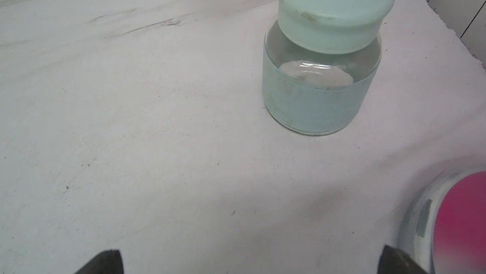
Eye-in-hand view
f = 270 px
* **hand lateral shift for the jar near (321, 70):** 40 mm right
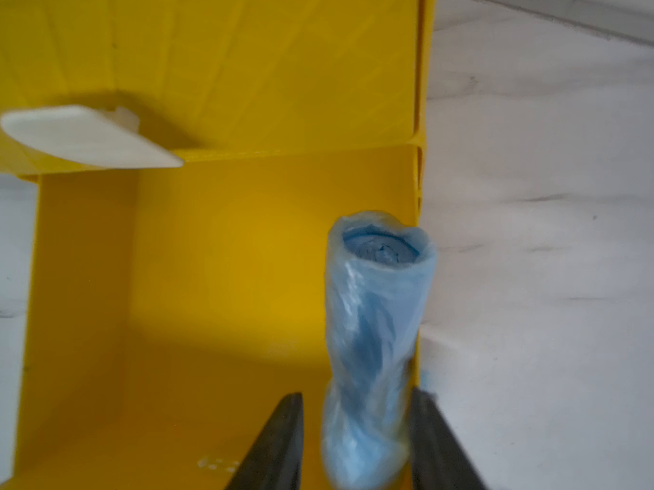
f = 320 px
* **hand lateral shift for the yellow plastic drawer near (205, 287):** 95 mm left
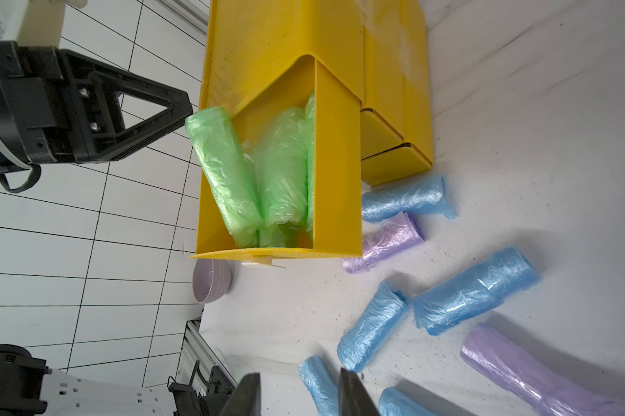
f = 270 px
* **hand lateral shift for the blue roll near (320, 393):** 28 mm right
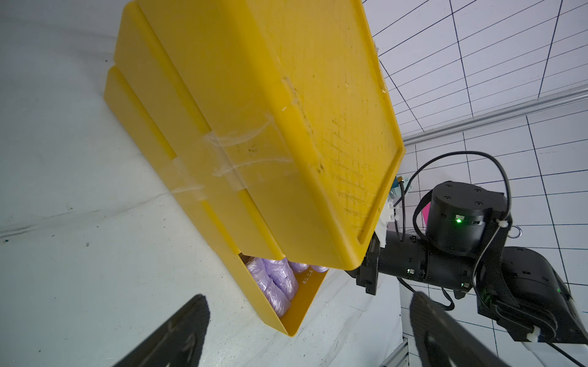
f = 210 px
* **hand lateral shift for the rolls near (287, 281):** 26 mm left
